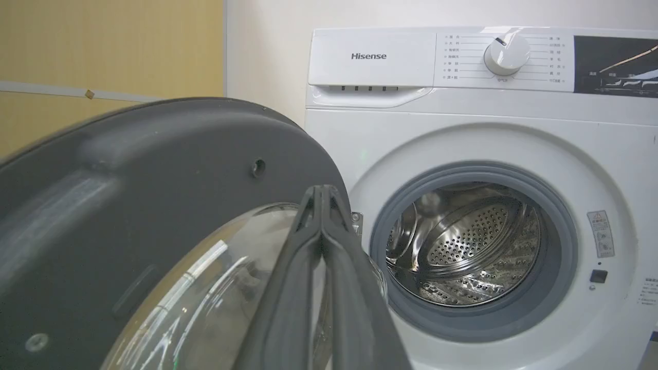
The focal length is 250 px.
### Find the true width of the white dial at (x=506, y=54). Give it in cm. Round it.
approx. 6 cm

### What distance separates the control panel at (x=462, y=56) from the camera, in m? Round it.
approx. 0.38 m

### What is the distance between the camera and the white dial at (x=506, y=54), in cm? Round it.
approx. 35 cm

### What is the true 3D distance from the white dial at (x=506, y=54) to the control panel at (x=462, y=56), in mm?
approx. 58 mm

